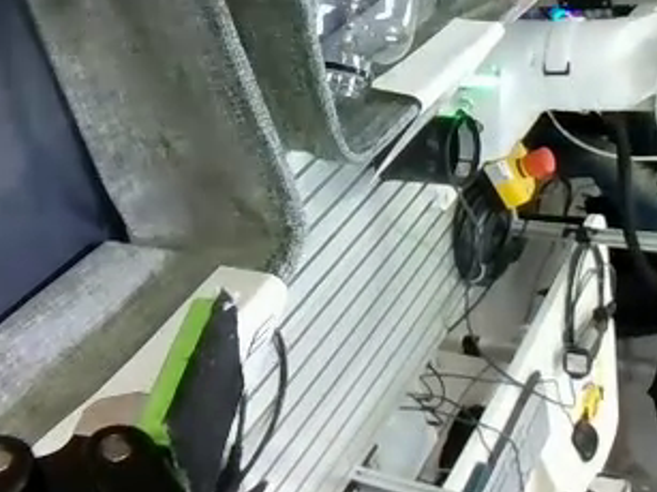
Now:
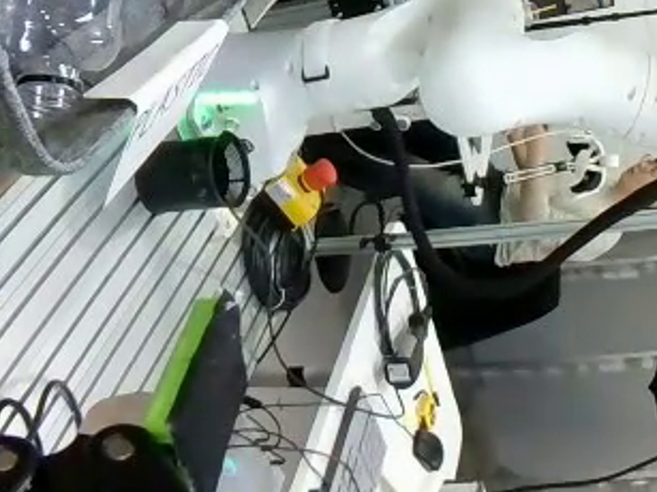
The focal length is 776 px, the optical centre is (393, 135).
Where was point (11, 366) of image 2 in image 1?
hidden
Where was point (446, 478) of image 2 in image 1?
[597, 470]
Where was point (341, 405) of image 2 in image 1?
[519, 386]
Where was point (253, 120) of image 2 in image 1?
[488, 104]
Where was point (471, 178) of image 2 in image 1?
out of view
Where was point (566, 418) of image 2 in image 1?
out of view
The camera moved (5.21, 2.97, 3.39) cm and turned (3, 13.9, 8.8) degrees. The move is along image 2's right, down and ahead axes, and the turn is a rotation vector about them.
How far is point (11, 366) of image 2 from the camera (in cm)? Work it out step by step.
Same point in image 1: hidden, so can't triangulate
Depth ≈ 59.2 cm
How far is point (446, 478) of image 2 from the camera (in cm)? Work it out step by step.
Same point in image 1: (597, 470)
Lens distortion: too large to triangulate
Depth ≈ 133.2 cm
